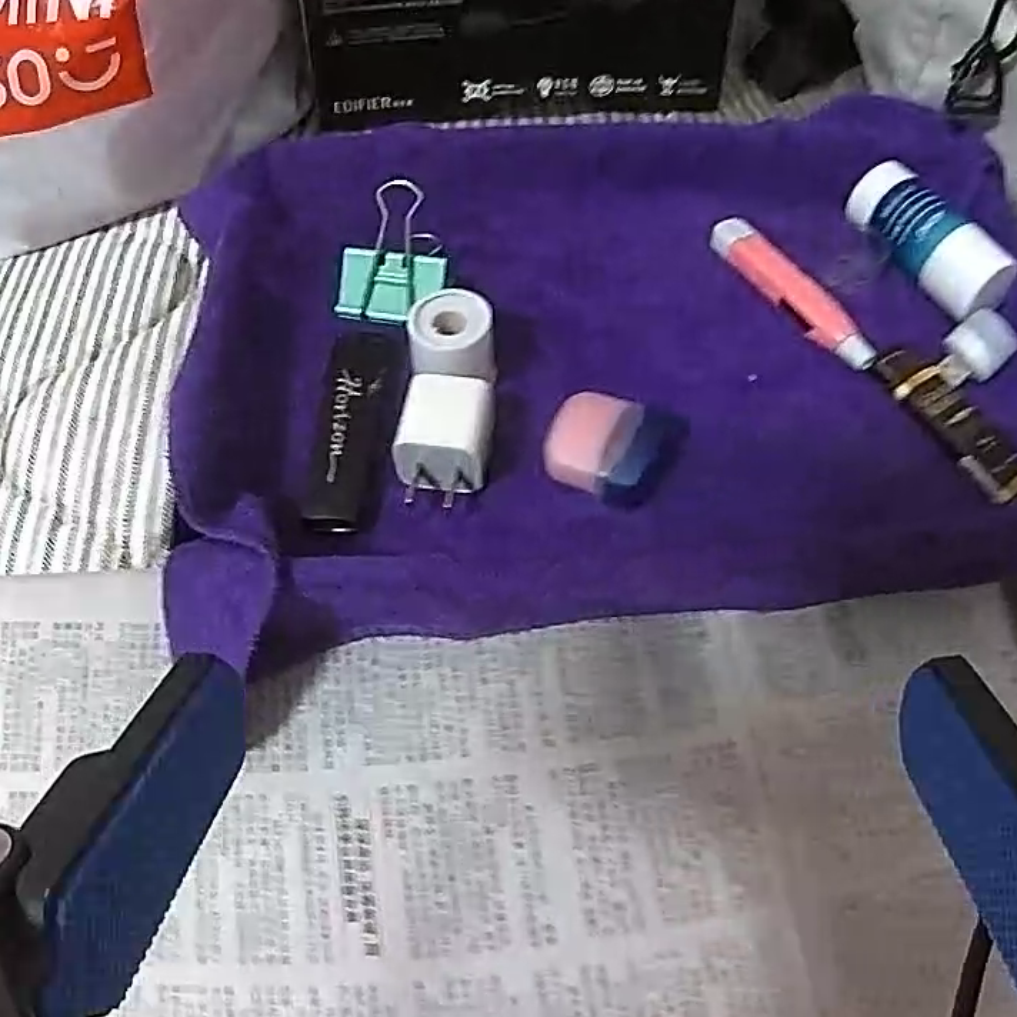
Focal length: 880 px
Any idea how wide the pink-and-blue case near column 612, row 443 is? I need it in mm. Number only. 39
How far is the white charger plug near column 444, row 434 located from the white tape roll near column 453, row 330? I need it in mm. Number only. 50
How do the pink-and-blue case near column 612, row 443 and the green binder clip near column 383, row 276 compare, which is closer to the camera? pink-and-blue case
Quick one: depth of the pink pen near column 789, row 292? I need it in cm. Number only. 33.8
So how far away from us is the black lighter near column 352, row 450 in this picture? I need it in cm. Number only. 28.4
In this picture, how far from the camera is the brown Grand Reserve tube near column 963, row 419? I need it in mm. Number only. 304
